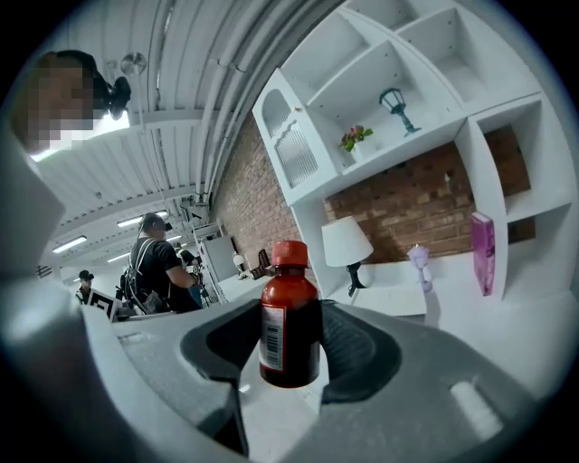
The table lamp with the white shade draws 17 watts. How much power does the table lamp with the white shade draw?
The table lamp with the white shade draws 17 watts.

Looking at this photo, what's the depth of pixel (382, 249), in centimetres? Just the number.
65.8

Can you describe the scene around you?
I'm in an indoor space with brick walls and a white ceiling with pipes running along it. White shelving on the right holds a plant and a small lantern-like ornament, with a table lamp and a purple figure below. On the left there are people wearing caps, some of them further back in the room.

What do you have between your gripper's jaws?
A small bottle with a red cap

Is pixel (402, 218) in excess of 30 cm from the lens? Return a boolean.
true

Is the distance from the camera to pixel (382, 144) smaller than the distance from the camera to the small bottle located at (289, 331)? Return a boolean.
false

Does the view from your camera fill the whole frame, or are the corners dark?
The corners are dark, as the wide, rounded view doesn't reach them.

